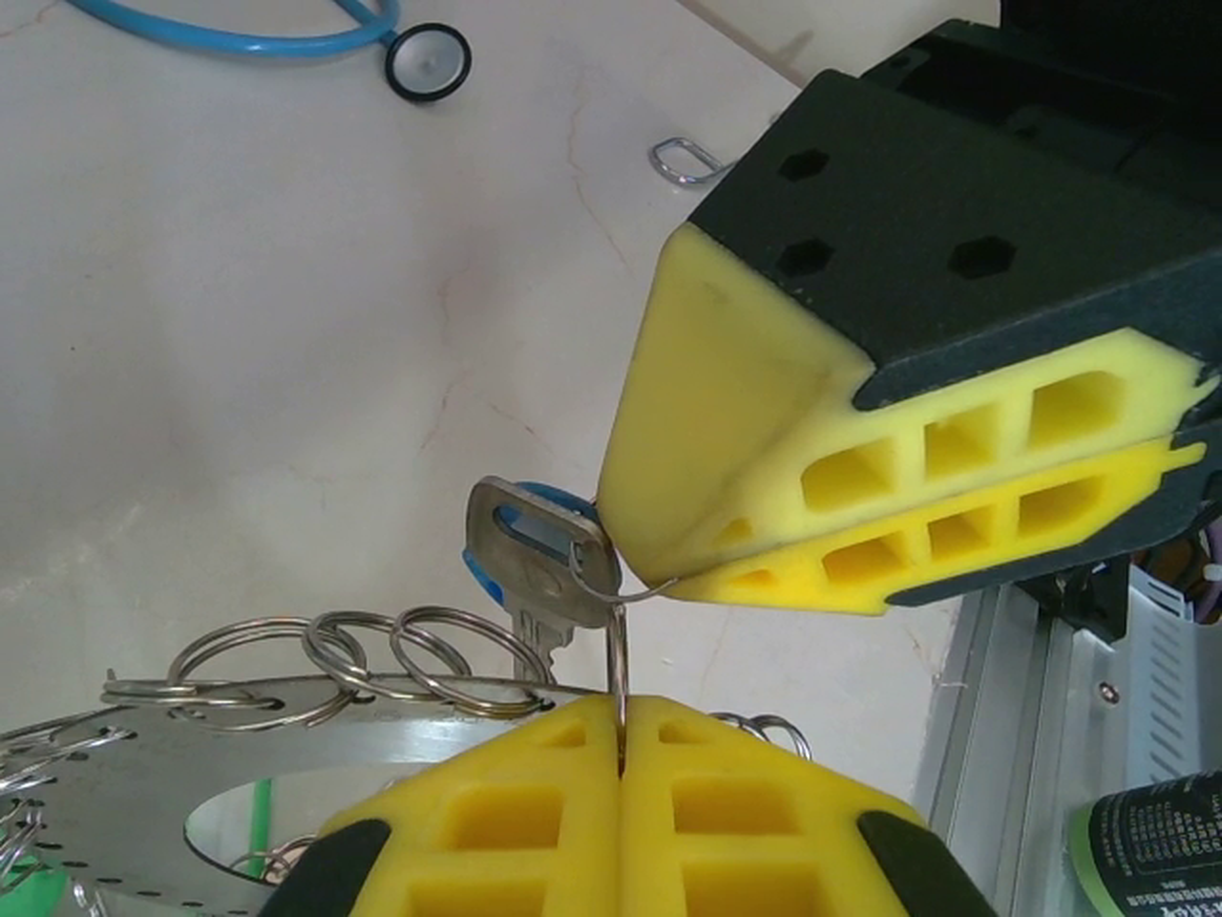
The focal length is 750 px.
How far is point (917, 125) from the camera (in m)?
0.084
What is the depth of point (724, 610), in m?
0.283
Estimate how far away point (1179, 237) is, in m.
0.062
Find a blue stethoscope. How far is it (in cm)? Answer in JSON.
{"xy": [426, 56], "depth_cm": 39.5}
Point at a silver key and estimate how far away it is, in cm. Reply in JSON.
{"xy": [524, 554], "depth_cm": 10.4}
